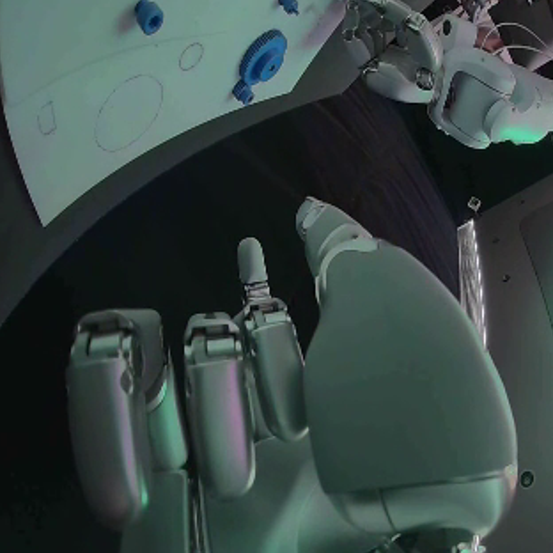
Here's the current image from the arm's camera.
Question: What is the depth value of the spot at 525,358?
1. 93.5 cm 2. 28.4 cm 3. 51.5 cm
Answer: 1

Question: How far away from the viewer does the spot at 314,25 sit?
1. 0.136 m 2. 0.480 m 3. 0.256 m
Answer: 3

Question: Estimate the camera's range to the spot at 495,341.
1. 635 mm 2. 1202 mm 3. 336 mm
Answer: 2

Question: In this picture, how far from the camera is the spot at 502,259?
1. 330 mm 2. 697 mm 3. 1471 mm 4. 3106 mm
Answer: 3

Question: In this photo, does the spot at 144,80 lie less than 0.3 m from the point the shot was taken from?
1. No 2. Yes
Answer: 2

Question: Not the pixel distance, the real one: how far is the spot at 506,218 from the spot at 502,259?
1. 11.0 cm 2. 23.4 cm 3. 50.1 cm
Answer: 3

